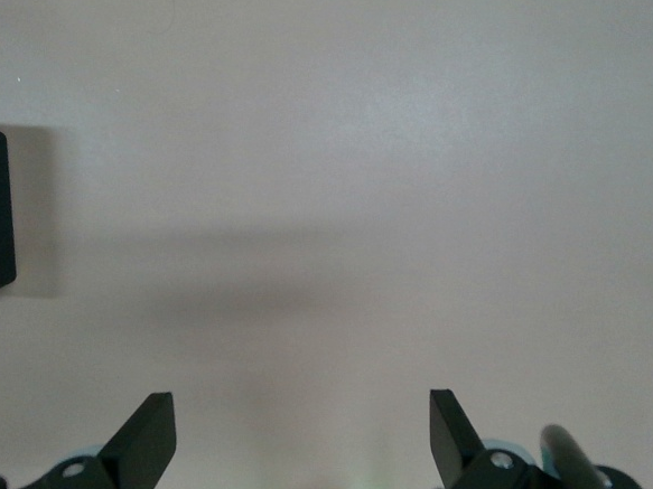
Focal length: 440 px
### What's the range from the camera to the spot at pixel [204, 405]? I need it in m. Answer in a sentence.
The spot at pixel [204, 405] lies at roughly 0.679 m from the camera.

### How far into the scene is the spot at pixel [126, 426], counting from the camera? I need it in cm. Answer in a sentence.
The estimated depth of the spot at pixel [126, 426] from the camera is 13.3 cm.

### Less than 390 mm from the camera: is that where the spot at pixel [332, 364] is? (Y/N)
N.

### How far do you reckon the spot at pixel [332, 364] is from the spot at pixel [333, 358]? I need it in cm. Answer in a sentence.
The real-world distance between the spot at pixel [332, 364] and the spot at pixel [333, 358] is approximately 0.9 cm.

